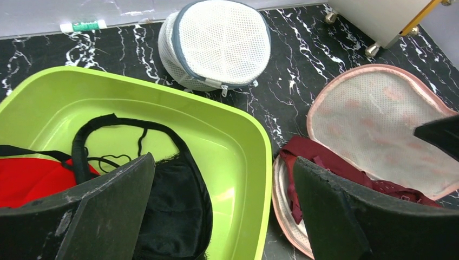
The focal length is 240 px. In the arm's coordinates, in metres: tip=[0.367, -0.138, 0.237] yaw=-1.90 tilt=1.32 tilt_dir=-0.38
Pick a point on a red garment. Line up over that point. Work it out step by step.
Red garment: pixel (32, 179)
Going straight down, the gripper lands at: (199, 205)
Gap right in the image ≈ -0.207 m
Gap up in the image ≈ 0.022 m
Image right, in the arm's axes = (cos(yaw), sin(yaw)) = (cos(-1.90), sin(-1.90)) = (-0.323, -0.946)
Image up, in the arm's axes = (-sin(yaw), cos(yaw)) = (0.946, -0.323)
Move = gap right × image right + gap up × image up = -0.207 × (-0.323, -0.946) + 0.022 × (0.946, -0.323) = (0.088, 0.189) m
New position = tip + move = (0.367, -0.138) + (0.088, 0.189) = (0.455, 0.051) m
Distance to move = √(0.088² + 0.189²) = 0.208 m
Already lined up (within 0.02 m)? 0.208 ≥ 0.02, so no
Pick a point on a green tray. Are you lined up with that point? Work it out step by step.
Green tray: pixel (227, 124)
Going straight down, the gripper lands at: (199, 205)
Gap right in the image ≈ 0.036 m
Gap up in the image ≈ 0.119 m
Image right, in the arm's axes = (cos(yaw), sin(yaw)) = (cos(-1.90), sin(-1.90)) = (-0.323, -0.946)
Image up, in the arm's axes = (-sin(yaw), cos(yaw)) = (0.946, -0.323)
Move = gap right × image right + gap up × image up = 0.036 × (-0.323, -0.946) + 0.119 × (0.946, -0.323) = (0.101, -0.072) m
New position = tip + move = (0.367, -0.138) + (0.101, -0.072) = (0.468, -0.210) m
Distance to move = √(0.101² + (-0.072)²) = 0.124 m
Lined up (within 0.02 m)? 0.124 ≥ 0.02, so no
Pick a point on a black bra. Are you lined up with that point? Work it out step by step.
Black bra: pixel (173, 200)
Going straight down, the gripper lands at: (199, 205)
Gap right in the image ≈ -0.035 m
Gap up in the image ≈ 0.005 m
Image right, in the arm's axes = (cos(yaw), sin(yaw)) = (cos(-1.90), sin(-1.90)) = (-0.323, -0.946)
Image up, in the arm's axes = (-sin(yaw), cos(yaw)) = (0.946, -0.323)
Move = gap right × image right + gap up × image up = -0.035 × (-0.323, -0.946) + 0.005 × (0.946, -0.323) = (0.016, 0.031) m
New position = tip + move = (0.367, -0.138) + (0.016, 0.031) = (0.383, -0.107) m
Distance to move = √(0.016² + 0.031²) = 0.035 m
Lined up (within 0.02 m)? 0.035 ≥ 0.02, so no
